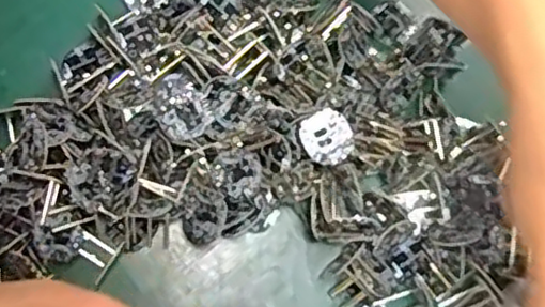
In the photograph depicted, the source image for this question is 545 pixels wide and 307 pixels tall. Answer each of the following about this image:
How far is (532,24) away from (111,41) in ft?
0.602

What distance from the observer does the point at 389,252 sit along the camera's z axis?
1.127ft

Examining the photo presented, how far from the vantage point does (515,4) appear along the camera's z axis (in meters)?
0.258

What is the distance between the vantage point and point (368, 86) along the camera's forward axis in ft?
1.192

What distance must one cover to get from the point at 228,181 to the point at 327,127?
0.053 metres

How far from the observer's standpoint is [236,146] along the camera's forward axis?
1.082ft

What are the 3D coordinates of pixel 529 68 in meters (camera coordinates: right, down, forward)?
(0.086, -0.029, 0.256)

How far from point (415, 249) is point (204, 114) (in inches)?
4.50

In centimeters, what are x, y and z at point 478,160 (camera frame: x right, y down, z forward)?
(9.3, 0.3, 34.8)

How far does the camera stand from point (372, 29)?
1.207 feet

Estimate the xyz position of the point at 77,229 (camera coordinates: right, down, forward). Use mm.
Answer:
(-87, 34, 318)

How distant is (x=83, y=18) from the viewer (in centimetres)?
35.2

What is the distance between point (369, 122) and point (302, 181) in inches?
1.69

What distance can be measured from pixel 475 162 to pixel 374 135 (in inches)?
1.86

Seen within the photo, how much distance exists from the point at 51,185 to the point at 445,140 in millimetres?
183

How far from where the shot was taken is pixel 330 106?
0.343 metres

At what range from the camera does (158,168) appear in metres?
0.333

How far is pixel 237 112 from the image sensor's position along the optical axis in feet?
1.072
